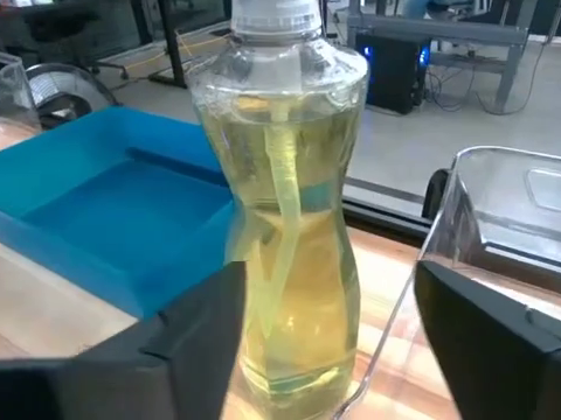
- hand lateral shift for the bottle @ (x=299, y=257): 1.1 cm to the left.
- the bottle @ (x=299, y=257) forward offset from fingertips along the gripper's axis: 3.3 cm.
